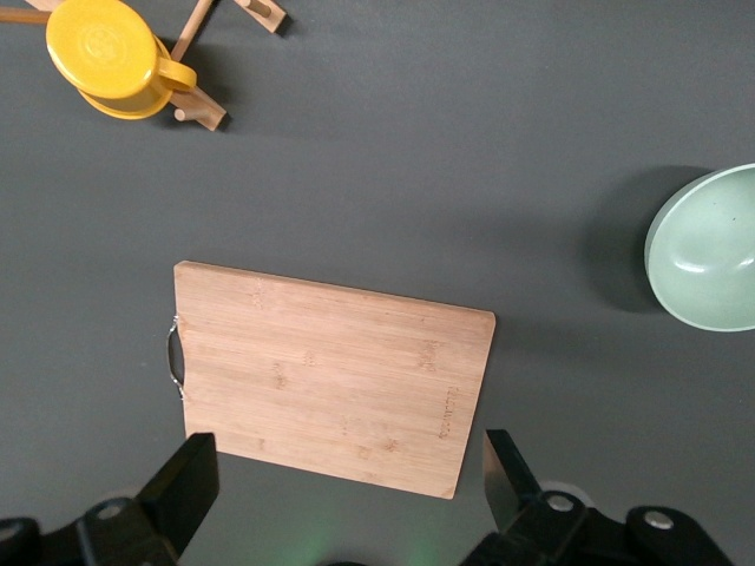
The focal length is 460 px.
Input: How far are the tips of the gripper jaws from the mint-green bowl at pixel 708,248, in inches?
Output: 15.0 inches
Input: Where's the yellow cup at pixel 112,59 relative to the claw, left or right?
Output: Left
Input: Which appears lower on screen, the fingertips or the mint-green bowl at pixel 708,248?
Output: The fingertips
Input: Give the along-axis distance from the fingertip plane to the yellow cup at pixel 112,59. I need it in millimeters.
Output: 169 millimeters
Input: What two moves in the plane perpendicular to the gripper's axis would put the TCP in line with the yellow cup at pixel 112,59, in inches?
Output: Left by 6.9 inches; up by 8.1 inches
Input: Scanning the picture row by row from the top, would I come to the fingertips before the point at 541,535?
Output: Yes
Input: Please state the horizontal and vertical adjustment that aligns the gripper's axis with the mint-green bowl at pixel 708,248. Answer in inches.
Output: Right by 11.5 inches; up by 3.0 inches
